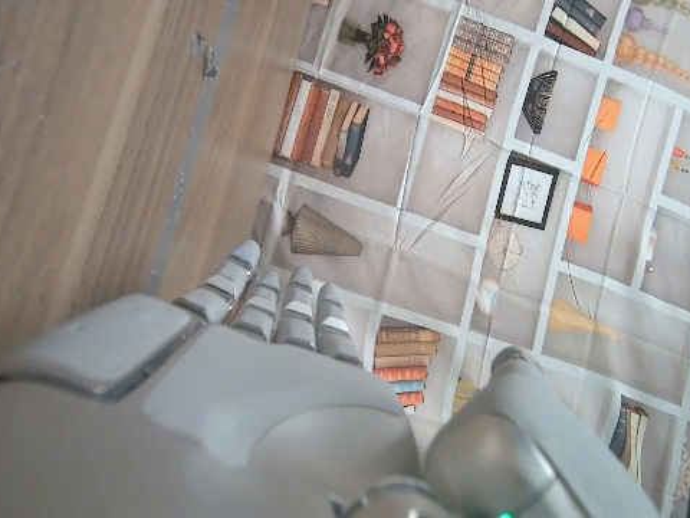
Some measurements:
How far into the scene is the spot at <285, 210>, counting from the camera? About 0.523 meters
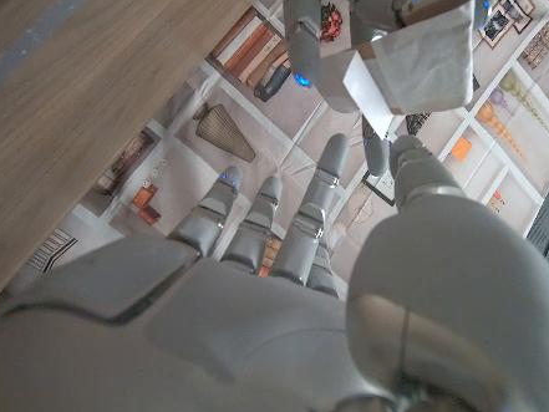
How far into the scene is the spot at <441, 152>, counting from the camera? About 0.624 meters
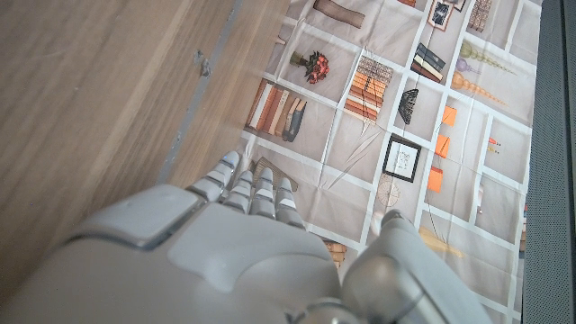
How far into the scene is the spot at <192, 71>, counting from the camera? About 0.213 meters
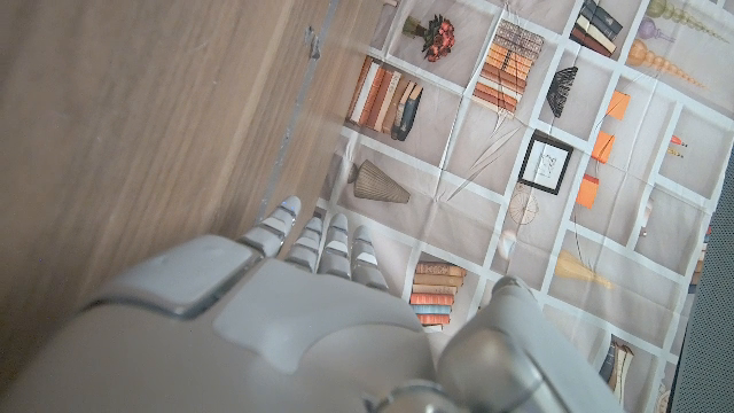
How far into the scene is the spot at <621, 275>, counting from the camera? About 0.565 meters
